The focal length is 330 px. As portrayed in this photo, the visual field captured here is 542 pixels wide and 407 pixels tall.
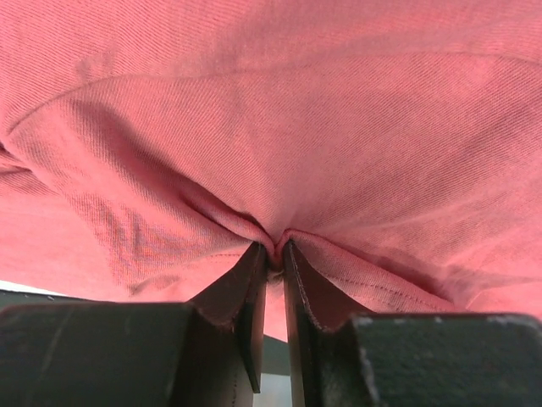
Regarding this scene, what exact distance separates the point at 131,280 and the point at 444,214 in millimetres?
139

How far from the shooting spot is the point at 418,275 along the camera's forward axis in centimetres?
15.3

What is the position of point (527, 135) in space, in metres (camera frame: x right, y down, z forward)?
(0.073, -0.022, 0.097)

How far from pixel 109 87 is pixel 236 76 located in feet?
0.123

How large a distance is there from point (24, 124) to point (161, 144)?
4.0cm

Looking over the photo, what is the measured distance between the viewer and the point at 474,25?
7.7cm

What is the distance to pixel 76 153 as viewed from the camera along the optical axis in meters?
0.109

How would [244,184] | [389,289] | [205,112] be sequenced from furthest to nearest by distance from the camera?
1. [389,289]
2. [244,184]
3. [205,112]

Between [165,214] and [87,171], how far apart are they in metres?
0.030

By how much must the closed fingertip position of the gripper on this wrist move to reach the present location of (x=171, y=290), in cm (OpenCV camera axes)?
(-5.6, 2.6, 2.9)

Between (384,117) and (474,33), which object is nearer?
(474,33)

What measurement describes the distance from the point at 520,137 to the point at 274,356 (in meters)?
0.238

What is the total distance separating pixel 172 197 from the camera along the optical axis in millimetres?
124

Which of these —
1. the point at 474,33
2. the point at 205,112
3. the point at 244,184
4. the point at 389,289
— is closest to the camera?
the point at 474,33

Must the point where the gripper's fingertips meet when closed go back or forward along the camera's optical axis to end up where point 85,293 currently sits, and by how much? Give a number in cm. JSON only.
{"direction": "forward", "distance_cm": 3.0}

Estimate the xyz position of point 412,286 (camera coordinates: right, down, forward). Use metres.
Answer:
(0.060, 0.034, 0.147)

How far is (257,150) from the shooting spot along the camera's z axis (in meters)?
0.109

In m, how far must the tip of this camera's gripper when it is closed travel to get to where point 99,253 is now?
0.083

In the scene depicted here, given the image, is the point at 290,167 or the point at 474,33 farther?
the point at 290,167

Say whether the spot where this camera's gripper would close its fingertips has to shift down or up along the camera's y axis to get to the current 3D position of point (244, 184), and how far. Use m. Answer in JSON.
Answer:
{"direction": "up", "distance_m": 0.027}

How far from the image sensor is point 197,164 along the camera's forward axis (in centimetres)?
11.5

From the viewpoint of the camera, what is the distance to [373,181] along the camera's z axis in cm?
11.6

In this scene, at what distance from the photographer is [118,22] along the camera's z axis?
0.259ft

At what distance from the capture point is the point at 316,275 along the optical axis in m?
0.102

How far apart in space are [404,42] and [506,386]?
0.255ft

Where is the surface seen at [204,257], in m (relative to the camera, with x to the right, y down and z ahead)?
(-0.033, 0.022, 0.149)

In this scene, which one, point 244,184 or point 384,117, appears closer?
point 384,117
